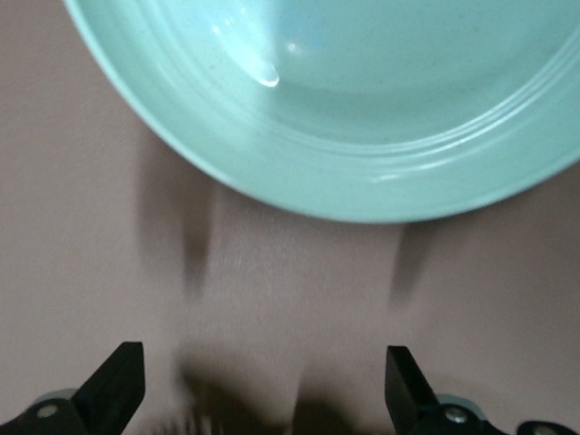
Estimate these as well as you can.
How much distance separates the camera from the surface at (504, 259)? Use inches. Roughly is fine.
7 inches
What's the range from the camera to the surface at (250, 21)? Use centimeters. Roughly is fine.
15 centimeters
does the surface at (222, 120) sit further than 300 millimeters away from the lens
no
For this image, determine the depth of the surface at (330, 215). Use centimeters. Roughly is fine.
14 centimeters
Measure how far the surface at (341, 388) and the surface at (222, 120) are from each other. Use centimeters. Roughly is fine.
14 centimeters
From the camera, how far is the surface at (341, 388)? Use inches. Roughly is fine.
8 inches
